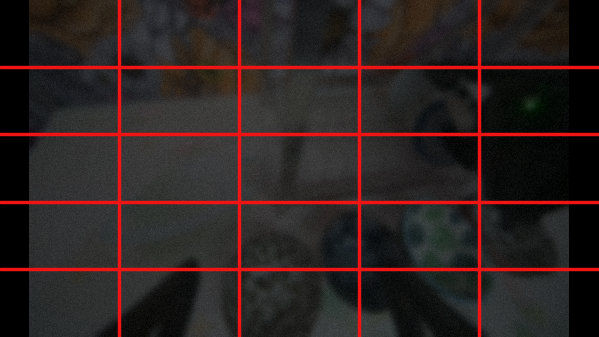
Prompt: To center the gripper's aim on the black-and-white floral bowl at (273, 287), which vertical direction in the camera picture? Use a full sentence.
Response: In this camera frame, the fingers aim at the black-and-white floral bowl at (273, 287) once they move down.

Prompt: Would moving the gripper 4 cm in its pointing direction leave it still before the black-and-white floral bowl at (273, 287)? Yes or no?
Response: yes

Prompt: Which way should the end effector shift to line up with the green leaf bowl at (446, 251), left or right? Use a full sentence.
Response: The green leaf bowl at (446, 251) lies to the gripper's right.

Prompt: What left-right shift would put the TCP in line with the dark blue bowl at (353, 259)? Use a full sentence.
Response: With respect to the gripper tips, the lateral displacement of the dark blue bowl at (353, 259) is 9.8 cm to the right.

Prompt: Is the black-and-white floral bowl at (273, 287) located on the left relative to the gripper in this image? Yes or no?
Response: yes

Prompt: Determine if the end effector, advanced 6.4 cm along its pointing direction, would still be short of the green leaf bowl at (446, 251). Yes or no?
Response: yes

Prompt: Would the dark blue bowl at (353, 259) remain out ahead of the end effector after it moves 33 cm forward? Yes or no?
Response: no

